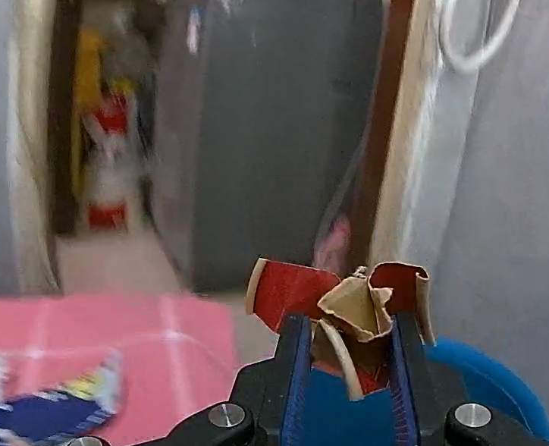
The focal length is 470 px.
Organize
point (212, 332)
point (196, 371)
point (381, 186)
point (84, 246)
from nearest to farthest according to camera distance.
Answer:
point (196, 371) < point (212, 332) < point (381, 186) < point (84, 246)

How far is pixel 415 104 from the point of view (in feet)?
2.833

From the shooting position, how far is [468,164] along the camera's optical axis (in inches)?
35.46

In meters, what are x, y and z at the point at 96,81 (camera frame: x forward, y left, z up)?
(1.484, 0.629, 0.477)

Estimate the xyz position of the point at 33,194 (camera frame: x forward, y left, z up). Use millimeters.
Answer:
(683, 393, 42)

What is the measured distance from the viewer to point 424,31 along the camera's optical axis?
31.88 inches

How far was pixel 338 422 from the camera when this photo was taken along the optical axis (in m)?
0.502

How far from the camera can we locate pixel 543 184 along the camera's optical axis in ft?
2.366

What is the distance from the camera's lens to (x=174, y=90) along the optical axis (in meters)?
1.269

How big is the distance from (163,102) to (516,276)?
1.107 m

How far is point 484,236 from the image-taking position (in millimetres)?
866

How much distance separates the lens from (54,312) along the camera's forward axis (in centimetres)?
34.6

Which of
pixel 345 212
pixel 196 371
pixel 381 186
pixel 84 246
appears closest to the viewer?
pixel 196 371

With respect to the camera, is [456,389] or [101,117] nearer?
[456,389]

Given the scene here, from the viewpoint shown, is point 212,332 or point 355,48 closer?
point 212,332

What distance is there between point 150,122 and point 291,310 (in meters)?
1.590

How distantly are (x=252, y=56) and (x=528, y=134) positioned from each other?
25.86 inches

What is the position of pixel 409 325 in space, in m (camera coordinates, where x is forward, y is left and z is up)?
(0.111, -0.033, -0.026)

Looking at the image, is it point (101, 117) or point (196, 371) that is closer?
point (196, 371)

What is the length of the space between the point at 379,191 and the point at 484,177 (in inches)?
8.76

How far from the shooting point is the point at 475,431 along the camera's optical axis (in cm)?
7.2

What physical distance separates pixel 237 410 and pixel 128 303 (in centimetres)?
30.1

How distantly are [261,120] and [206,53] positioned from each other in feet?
0.739
